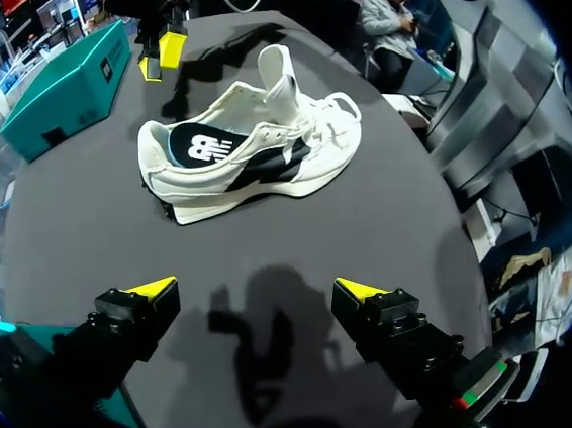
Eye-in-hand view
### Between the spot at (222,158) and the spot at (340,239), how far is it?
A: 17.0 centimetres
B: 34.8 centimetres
A

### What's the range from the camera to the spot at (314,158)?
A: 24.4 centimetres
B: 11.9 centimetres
A

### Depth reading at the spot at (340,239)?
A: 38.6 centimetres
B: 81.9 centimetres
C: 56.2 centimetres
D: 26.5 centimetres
D

